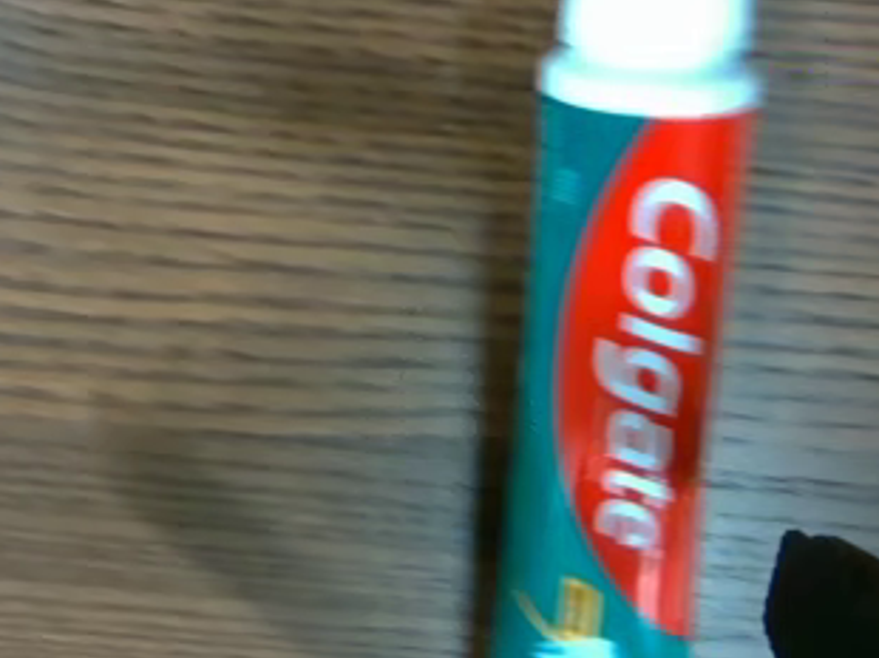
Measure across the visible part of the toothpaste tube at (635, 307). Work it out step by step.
True span ≈ 2.0 cm
Opposite edges: (528, 298), (718, 315)
Apparent span = √((718 − 528)² + (315 − 298)²) = 191 px
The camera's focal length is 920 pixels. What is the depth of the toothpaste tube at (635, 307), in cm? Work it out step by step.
Depth = focal length × true span / apparent span = 920 × 2.0 / 191 = 9.6 cm
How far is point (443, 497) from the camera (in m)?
0.128
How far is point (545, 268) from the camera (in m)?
0.101
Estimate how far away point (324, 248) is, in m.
0.115
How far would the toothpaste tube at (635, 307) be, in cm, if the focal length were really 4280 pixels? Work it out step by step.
Depth = focal length × true span / apparent span = 4280 × 2.0 / 191 = 44.8 cm
